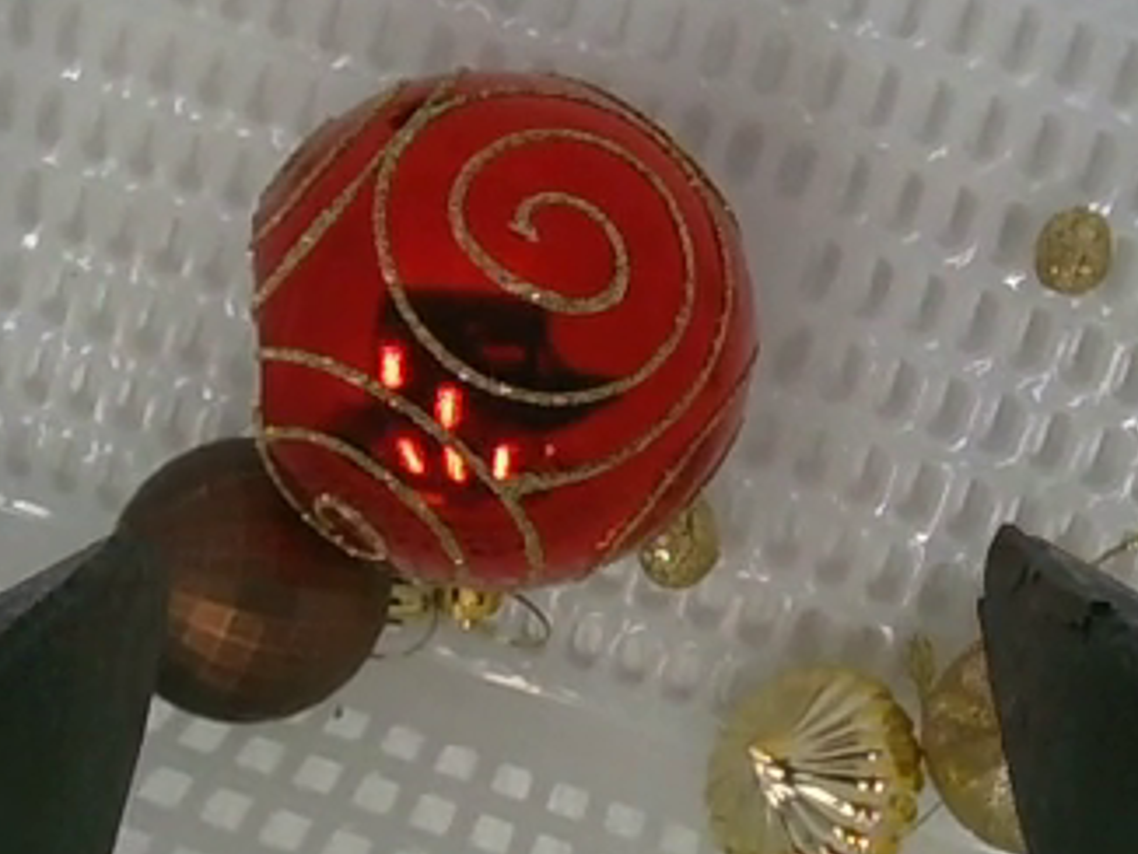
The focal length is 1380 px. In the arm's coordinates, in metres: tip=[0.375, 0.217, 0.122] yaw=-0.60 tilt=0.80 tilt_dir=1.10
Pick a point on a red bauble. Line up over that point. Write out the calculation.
Red bauble: pixel (505, 316)
Where the gripper would land: (610, 510)
Error right in the image ≈ -0.013 m
Error up in the image ≈ 0.025 m
Image right, in the arm's axes = (cos(yaw), sin(yaw)) = (cos(-0.60), sin(-0.60)) = (0.825, -0.565)
Image up, in the arm's axes = (-sin(yaw), cos(yaw)) = (0.565, 0.825)
Move = error right × image right + error up × image up = -0.013 × (0.825, -0.565) + 0.025 × (0.565, 0.825) = (0.003, 0.028) m
New position = tip + move = (0.375, 0.217) + (0.003, 0.028) = (0.378, 0.245) m
Distance to move = √(0.003² + 0.028²) = 0.028 m
Already lined up (within 0.02 m)? 0.028 ≥ 0.02, so no
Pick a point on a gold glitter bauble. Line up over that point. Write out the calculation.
Gold glitter bauble: pixel (814, 761)
Where the gripper would land: (610, 510)
Error right in the image ≈ 0.029 m
Error up in the image ≈ -0.049 m
Image right, in the arm's axes = (cos(yaw), sin(yaw)) = (cos(-0.60), sin(-0.60)) = (0.825, -0.565)
Image up, in the arm's axes = (-sin(yaw), cos(yaw)) = (0.565, 0.825)
Move = error right × image right + error up × image up = 0.029 × (0.825, -0.565) + (-0.049) × (0.565, 0.825) = (-0.004, -0.057) m
New position = tip + move = (0.375, 0.217) + (-0.004, -0.057) = (0.371, 0.160) m
Distance to move = √((-0.004)² + (-0.057)²) = 0.057 m
Already lined up (within 0.02 m)? 0.057 ≥ 0.02, so no
